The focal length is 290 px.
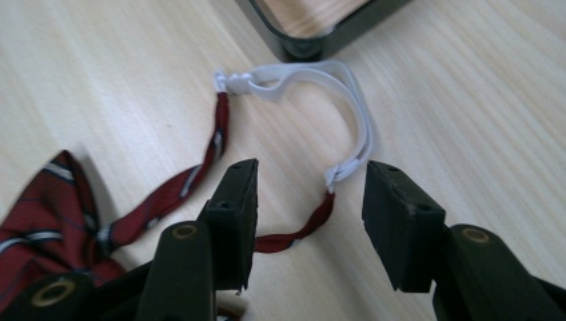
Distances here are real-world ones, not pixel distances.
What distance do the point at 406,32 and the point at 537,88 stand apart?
0.07 metres

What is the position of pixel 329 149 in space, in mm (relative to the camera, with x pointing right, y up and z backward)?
(24, 6, -148)

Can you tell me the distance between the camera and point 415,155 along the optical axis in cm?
14.6

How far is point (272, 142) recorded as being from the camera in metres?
0.15

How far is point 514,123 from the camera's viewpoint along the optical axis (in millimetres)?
145

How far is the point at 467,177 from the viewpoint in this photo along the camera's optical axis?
0.473ft

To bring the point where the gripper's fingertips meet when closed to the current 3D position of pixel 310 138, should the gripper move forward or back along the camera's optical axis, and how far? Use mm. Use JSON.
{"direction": "forward", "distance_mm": 37}

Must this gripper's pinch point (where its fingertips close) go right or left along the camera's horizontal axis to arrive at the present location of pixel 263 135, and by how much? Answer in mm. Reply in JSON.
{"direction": "left", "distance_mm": 19}

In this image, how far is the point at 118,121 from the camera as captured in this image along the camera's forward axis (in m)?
0.15

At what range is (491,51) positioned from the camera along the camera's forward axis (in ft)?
0.49

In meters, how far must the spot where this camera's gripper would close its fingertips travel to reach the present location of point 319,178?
0.04

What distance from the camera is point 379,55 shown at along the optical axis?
0.498 feet

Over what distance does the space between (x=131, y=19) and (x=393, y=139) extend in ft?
0.51

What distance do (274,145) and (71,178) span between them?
3.93 inches

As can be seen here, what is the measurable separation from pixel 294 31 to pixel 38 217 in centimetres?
15.9

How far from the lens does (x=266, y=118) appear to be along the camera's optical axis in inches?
5.96

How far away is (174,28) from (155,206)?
0.316 feet

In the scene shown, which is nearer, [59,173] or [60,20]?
[59,173]

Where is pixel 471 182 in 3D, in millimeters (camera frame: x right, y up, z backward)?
(94, -11, -144)

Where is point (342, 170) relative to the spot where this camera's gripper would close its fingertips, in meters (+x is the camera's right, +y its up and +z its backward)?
(0.021, 0.001, -0.034)

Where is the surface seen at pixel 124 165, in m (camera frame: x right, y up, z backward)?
(-0.083, -0.003, -0.153)

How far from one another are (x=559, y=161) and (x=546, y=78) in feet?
0.14

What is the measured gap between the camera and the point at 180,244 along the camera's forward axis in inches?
2.53
